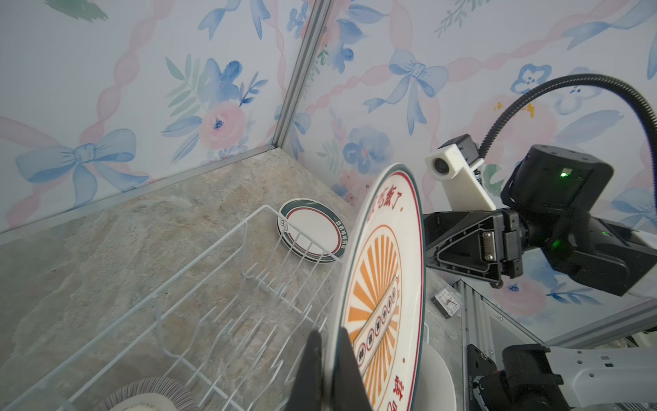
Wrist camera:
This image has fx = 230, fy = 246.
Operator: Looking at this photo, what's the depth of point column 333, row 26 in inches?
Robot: About 23.8 in.
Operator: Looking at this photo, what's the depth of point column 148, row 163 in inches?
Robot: About 17.9 in.
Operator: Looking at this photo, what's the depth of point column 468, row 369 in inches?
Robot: About 19.3 in.
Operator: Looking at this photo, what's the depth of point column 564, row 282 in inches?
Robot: About 23.2 in.
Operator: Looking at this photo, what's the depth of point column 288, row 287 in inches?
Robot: About 17.3 in.
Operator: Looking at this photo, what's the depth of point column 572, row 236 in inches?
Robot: About 10.1 in.
